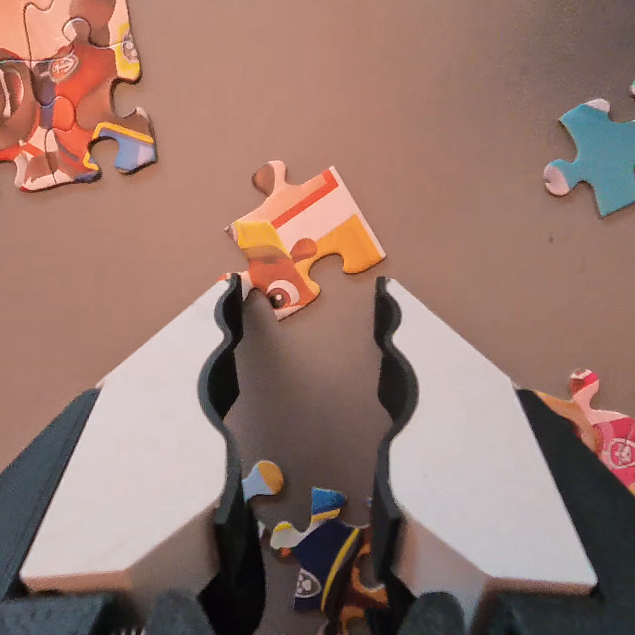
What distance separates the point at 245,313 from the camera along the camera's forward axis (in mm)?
156

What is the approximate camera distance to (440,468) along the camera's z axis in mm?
77

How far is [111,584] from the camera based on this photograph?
2.38 inches

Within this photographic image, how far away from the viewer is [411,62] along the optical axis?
15.7cm

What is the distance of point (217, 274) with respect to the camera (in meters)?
0.157

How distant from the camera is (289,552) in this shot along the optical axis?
154mm

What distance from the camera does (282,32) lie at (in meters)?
0.158

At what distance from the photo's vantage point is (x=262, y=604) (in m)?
0.154

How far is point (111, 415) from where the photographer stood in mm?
86
